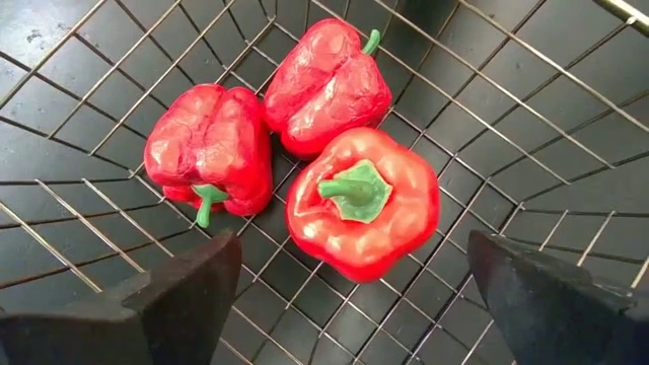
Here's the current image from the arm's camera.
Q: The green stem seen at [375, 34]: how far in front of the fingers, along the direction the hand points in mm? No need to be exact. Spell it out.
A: one hundred twenty-one millimetres
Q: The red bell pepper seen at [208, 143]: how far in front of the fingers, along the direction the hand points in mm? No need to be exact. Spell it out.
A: seventy-six millimetres
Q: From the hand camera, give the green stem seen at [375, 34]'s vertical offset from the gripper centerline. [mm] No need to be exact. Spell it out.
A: seventy-four millimetres up
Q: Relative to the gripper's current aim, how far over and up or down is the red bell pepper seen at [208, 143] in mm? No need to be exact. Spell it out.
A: seventy-four millimetres left, then seventeen millimetres up
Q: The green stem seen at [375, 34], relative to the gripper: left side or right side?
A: right
